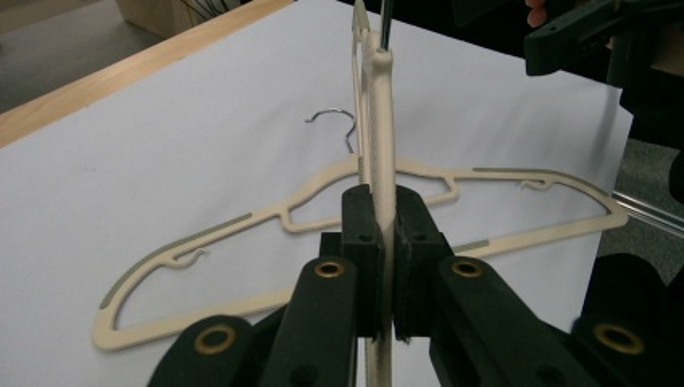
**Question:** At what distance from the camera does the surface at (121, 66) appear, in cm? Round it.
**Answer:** Maybe 47 cm.

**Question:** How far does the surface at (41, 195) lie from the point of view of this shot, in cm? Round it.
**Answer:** It's about 30 cm away.

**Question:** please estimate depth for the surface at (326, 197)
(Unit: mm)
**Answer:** About 306 mm from the camera.

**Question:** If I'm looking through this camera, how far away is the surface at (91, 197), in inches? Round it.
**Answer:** Close to 12 in.

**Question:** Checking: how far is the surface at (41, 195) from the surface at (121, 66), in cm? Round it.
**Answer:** ~25 cm

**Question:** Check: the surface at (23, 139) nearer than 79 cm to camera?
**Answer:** Yep.

